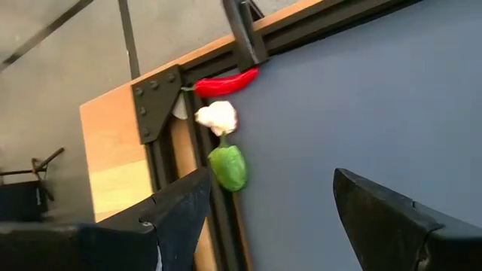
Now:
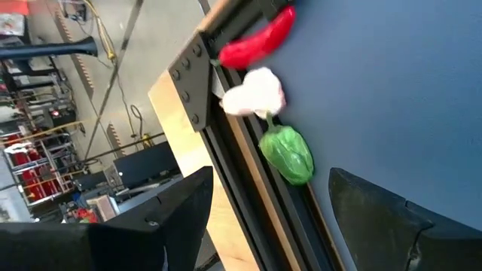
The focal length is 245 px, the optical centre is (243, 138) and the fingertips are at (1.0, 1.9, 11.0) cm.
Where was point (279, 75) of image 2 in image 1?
[236, 108]
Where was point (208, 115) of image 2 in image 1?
[161, 131]
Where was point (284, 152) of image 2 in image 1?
[230, 163]
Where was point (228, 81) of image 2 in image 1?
[192, 105]
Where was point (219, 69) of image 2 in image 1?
[186, 96]
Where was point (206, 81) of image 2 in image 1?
[171, 102]
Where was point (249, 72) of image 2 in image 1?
[214, 101]
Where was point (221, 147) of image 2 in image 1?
[163, 160]
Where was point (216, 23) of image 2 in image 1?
[194, 63]
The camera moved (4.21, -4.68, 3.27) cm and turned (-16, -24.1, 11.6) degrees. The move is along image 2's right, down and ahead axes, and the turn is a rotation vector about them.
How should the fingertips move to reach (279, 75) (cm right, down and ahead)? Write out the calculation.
In image 1: (236, 108)
Lens distortion: small
With the camera's turn undone = (236, 108) rotated by (16, 24.1, -11.6) degrees = (333, 19)
Shift in y = 19 - 75 = -56 px
Pixels from centre = 19 - 138 = -119 px
Depth = (focal length × move down - pixels from centre × move ahead) / shift = (245 × (-4.68) - (-119) × 3.27) / (-56) = (-1146.6 - (-389.13)) / (-56) = -757.47 / (-56) = 13.5 cm
Right of the camera = (x - centre x) × depth / focal length = (279 - 243) × 13.5 / 245 = 2.0 cm
Down from the camera = (y - centre y) × depth / focal length = (75 - 138) × 13.5 / 245 = -3.5 cm
Offset = (right, down, depth) - fingertips = (2.0, -3.5, 13.5) - (1.0, 1.9, 11.0) = (1.0, -5.4, 2.5) cm
Would closing now pinch that exact spot? no
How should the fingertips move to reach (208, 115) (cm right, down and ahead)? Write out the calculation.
In image 1: (161, 131)
Lens distortion: small
With the camera's turn undone = (161, 131) rotated by (16, 24.1, -11.6) degrees = (259, 68)
Shift in x = 259 - 208 = 51 px
Pixels from centre = 259 - 243 = 16 px
Depth = (focal length × move right - pixels from centre × move ahead) / shift = (245 × 4.21 - 16 × 3.27) / 51 = (1031.45 - 52.32) / 51 = 979.13 / 51 = 19.2 cm
Right of the camera = (x - centre x) × depth / focal length = (208 - 243) × 19.2 / 245 = -2.7 cm
Down from the camera = (y - centre y) × depth / focal length = (115 - 138) × 19.2 / 245 = -1.8 cm
Offset = (right, down, depth) - fingertips = (-2.7, -1.8, 19.2) - (1.0, 1.9, 11.0) = (-3.7, -3.7, 8.2) cm
Would closing now pinch that exact spot? no
